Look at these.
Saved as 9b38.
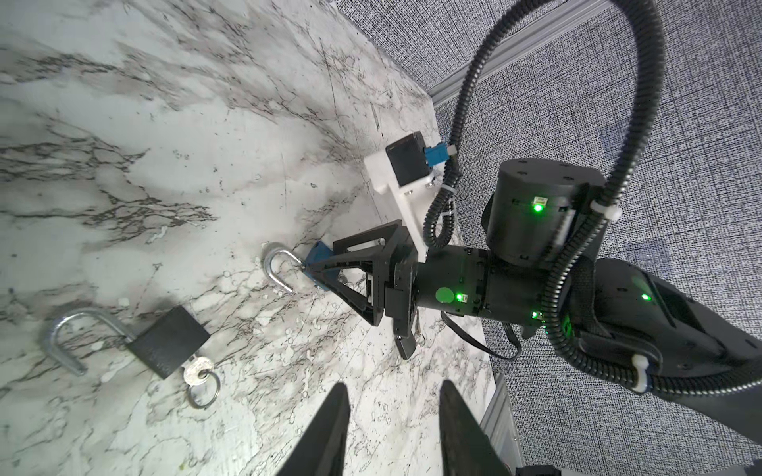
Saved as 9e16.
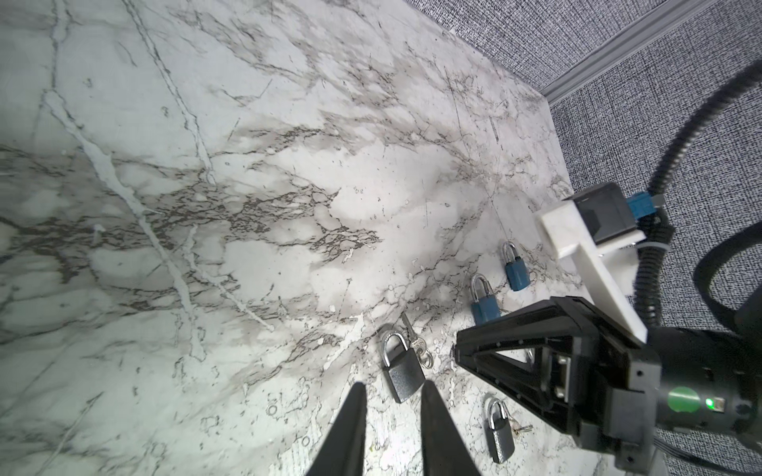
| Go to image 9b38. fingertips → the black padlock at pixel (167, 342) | 153 millimetres |
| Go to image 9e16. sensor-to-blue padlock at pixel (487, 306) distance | 301 millimetres |
